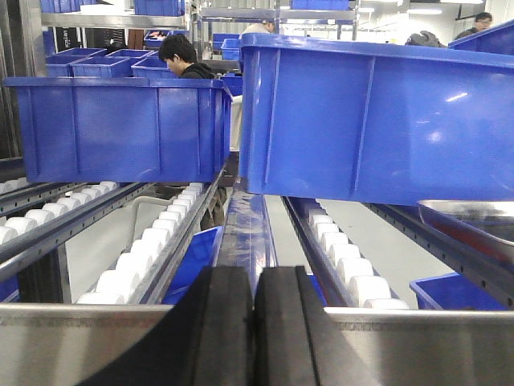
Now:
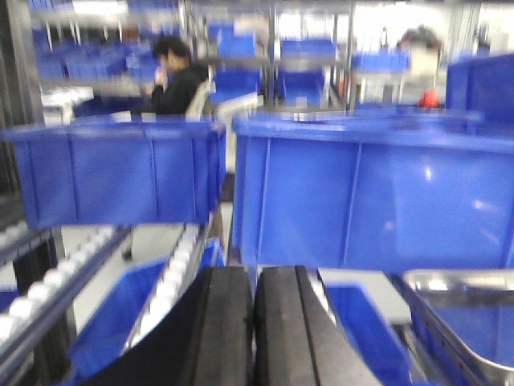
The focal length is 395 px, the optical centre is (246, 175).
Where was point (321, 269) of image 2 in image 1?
[318, 197]
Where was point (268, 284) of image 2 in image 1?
on the gripper
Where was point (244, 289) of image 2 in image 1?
on the gripper
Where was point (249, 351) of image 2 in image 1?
on the gripper
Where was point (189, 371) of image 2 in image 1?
on the gripper
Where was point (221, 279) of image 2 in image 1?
on the gripper
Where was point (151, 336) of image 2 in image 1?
on the gripper
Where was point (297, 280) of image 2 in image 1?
on the gripper
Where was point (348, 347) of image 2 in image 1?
on the gripper
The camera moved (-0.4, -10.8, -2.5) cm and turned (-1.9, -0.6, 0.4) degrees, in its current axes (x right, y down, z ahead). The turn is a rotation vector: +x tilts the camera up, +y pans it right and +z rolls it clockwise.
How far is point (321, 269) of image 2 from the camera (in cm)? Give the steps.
Match in image 1: (318, 197)
Lens distortion: small
With the camera's turn undone = (318, 197) rotated by (1.9, 0.6, -0.4) degrees = (322, 183)
Shift in y = 183 - 269 = -86 px
Pixels from centre = 183 - 175 = 8 px
Depth = (focal length * move down - pixels from centre * move ahead) / shift = (395 * (-10.8) - 8 * (-2.5)) / (-86) = (-4266 - (-20)) / (-86) = -4246 / (-86) = 49.4 cm
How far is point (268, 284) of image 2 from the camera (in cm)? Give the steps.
Match in image 1: it moves with the camera, so can't triangulate
Depth: about 9.6 cm
